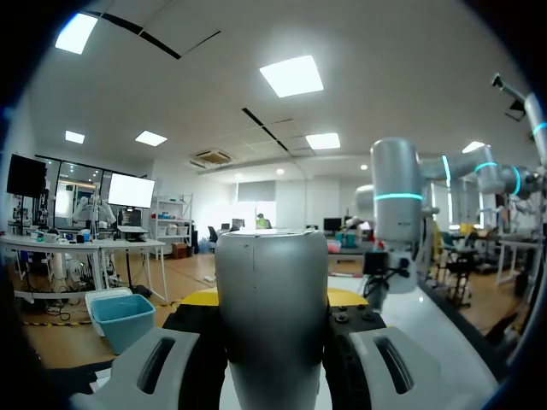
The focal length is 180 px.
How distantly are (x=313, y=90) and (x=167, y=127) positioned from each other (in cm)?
254.8

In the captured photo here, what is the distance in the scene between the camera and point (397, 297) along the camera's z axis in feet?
1.533

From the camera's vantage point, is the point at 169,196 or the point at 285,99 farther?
the point at 169,196

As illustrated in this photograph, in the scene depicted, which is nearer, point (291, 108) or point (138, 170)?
point (291, 108)

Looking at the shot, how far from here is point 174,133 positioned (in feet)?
9.268

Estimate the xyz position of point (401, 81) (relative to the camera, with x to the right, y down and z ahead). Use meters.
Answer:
(1.478, -1.554, 1.353)

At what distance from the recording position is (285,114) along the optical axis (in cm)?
248.7

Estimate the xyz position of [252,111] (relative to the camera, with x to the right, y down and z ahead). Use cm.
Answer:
(-37.6, -149.6, 240.3)

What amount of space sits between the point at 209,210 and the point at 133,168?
9.327ft

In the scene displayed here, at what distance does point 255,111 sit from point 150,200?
1936mm

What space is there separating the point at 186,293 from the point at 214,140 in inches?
111.94

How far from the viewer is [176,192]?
4.504m

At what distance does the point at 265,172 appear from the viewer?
500.7 centimetres

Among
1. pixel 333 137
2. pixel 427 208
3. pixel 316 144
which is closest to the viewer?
pixel 427 208

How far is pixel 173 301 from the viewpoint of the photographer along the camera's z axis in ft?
5.716

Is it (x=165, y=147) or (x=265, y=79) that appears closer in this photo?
(x=265, y=79)

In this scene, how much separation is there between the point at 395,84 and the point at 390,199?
90.63 inches

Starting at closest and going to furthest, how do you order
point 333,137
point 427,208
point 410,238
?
point 410,238, point 427,208, point 333,137

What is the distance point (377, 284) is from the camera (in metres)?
0.257

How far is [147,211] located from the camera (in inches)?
152.86

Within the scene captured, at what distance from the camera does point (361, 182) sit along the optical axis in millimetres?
4530

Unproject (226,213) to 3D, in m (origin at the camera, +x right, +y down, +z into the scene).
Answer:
(-1.701, 0.063, 5.919)

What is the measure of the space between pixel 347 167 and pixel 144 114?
15.286ft
